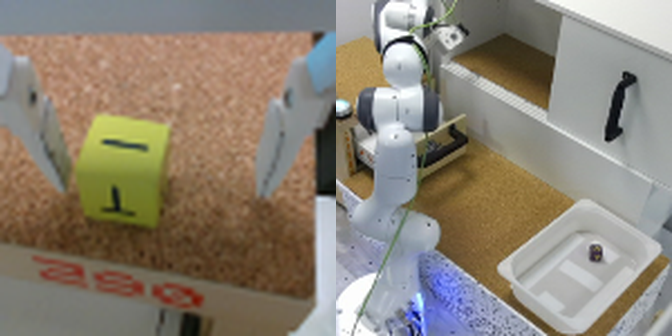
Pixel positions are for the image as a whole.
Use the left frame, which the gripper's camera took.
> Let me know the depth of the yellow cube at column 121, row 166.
6.4 inches
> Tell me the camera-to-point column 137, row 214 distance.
7.1 inches
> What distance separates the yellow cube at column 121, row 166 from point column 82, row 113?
3.2 inches
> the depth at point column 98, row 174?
6.4 inches
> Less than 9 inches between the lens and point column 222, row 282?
yes
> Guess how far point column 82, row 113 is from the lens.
9.1 inches
